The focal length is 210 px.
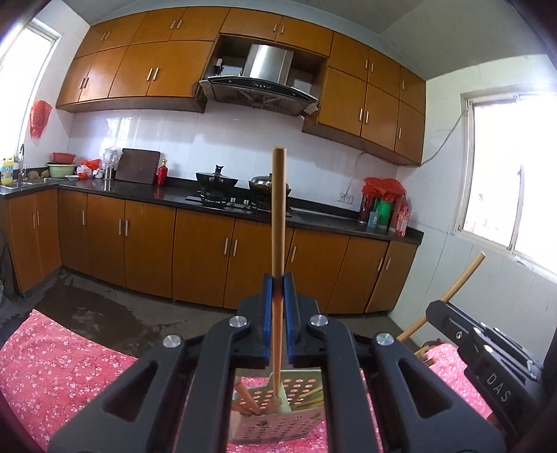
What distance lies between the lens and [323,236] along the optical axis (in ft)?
4.701

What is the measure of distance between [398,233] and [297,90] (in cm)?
141.4

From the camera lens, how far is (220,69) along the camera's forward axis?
1.477m

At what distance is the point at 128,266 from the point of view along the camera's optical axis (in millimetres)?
1245

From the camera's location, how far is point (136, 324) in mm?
1059

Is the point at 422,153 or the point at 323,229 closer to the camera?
the point at 323,229

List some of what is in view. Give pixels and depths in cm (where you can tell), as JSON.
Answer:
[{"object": "upright wooden chopstick", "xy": [278, 209], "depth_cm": 10.5}, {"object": "perforated metal holder", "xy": [275, 423]}]

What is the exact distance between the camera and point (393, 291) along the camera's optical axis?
1691 millimetres

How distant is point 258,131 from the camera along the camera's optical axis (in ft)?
5.687

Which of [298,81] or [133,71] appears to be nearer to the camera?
[133,71]

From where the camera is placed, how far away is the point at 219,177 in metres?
1.364

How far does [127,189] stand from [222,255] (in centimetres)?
89.1

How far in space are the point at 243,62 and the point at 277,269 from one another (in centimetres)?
211.0

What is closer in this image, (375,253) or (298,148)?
(375,253)

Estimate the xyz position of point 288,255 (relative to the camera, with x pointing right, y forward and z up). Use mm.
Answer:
(77, 1423, -188)

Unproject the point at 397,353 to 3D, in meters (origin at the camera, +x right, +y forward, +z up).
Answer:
(0.042, 0.057, -0.044)

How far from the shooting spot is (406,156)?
162.2 centimetres

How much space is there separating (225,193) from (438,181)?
1.791m
